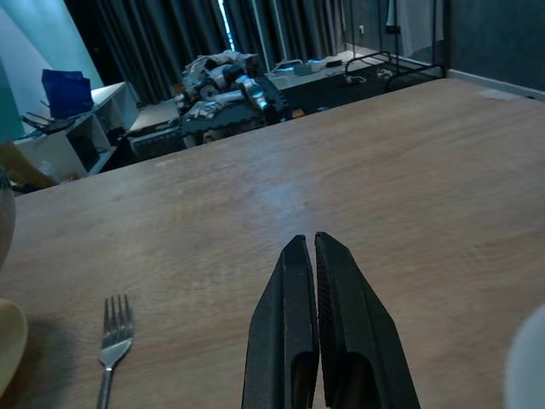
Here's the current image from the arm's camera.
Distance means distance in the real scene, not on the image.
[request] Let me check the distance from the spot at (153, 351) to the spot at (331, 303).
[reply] 18.3 centimeters
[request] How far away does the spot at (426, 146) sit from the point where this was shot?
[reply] 35.1 centimeters
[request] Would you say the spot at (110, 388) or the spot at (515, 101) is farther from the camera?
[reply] the spot at (515, 101)
